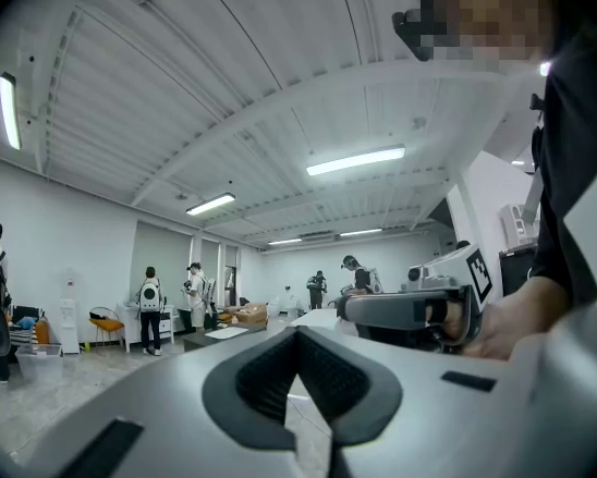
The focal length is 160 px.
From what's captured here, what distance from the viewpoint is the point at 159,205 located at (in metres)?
2.780

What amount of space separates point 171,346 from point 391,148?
4344mm

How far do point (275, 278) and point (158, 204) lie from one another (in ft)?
13.835

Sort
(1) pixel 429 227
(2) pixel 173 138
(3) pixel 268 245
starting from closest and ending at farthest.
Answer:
(2) pixel 173 138, (1) pixel 429 227, (3) pixel 268 245

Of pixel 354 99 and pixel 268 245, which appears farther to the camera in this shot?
pixel 268 245

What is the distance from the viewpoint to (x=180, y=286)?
10.715 feet

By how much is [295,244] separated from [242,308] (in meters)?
2.582

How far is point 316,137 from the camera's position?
68.20 inches

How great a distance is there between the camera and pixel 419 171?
224.7cm

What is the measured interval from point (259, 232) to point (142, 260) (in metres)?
3.252

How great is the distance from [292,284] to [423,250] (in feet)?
14.033

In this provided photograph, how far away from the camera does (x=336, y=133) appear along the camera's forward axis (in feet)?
5.481

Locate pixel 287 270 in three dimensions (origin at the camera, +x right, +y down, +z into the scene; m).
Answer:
(-0.396, 1.099, 5.615)

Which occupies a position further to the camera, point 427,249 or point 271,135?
point 427,249

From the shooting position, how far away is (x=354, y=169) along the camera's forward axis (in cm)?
231.9

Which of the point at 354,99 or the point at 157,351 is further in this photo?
the point at 157,351

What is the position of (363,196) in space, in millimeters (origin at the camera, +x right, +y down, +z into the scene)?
(1299, -861, 3153)

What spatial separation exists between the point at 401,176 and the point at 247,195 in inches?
105.20

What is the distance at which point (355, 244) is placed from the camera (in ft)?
16.134

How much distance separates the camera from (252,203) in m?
3.210

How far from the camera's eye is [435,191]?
8.508 feet

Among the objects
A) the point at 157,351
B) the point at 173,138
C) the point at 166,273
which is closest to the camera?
the point at 173,138

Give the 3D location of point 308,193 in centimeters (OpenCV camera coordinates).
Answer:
(19.0, -83.7, 294.6)
